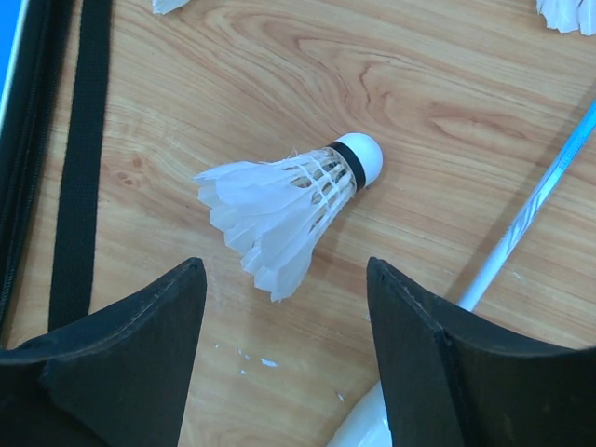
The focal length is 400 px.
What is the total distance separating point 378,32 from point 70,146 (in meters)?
0.18

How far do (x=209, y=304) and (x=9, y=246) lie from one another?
0.11 m

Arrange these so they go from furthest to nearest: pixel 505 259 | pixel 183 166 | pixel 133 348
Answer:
pixel 183 166
pixel 505 259
pixel 133 348

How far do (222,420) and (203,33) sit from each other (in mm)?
204

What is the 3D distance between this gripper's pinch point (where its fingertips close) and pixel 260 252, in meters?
0.01

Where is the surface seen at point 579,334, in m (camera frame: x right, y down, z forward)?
(0.132, 0.052, 0.190)

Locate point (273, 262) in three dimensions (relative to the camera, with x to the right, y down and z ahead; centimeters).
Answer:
(-1.0, 1.5, 16.1)

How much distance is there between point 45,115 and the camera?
213 mm

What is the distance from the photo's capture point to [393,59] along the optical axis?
8.38 inches

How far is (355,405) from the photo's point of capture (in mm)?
190

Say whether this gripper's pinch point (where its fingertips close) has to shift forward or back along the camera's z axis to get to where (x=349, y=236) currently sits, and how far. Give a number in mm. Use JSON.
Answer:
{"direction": "forward", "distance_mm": 52}

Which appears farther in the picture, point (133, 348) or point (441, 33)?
point (441, 33)

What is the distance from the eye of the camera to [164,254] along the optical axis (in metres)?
0.20

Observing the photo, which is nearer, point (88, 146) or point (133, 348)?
point (133, 348)

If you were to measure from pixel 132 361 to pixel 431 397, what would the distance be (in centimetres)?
6.3

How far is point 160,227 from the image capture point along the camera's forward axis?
20.6cm

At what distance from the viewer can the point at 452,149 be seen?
205 mm

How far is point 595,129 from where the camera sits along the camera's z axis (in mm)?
203

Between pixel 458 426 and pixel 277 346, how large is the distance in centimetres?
13.3

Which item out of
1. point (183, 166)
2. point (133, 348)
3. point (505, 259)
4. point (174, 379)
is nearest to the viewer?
point (133, 348)

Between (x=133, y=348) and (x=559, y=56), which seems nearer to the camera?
(x=133, y=348)

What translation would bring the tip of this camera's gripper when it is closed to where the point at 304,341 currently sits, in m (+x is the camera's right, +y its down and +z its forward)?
(0.014, 0.040, 0.047)

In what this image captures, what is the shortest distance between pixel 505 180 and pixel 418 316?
14.0 cm

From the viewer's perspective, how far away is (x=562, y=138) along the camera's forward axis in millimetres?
203

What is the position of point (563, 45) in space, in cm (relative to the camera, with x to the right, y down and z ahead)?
(13.8, -9.3, 20.9)

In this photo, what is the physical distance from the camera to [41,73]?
211mm

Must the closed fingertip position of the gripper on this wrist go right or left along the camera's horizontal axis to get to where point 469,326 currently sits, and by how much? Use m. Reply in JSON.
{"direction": "right", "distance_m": 0.047}
